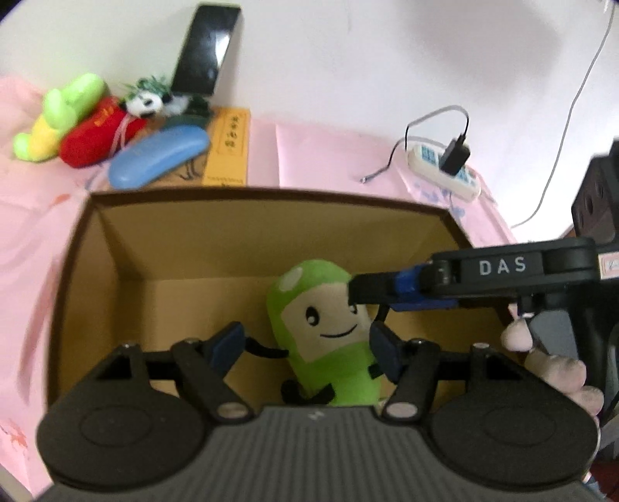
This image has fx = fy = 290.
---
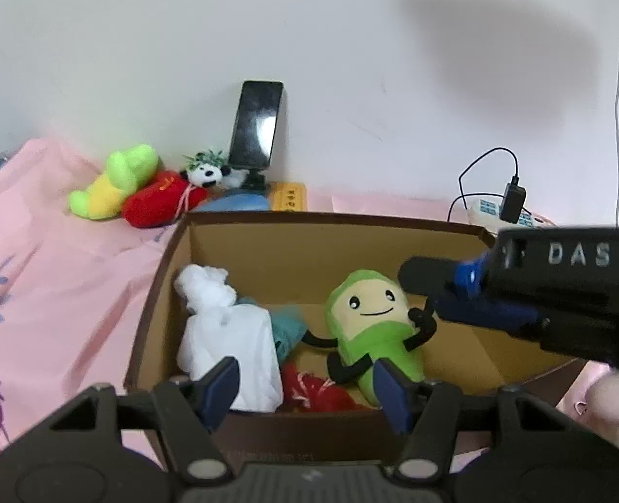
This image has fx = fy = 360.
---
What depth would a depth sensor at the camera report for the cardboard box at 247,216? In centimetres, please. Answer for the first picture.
19.5 cm
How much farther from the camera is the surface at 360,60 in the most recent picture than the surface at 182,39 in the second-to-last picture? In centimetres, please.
24.1 cm
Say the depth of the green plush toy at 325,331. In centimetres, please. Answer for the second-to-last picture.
17.8 cm
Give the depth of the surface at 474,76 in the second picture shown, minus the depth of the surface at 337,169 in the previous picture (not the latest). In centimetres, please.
12.8 cm
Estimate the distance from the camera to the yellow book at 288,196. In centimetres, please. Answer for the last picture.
61.2 cm
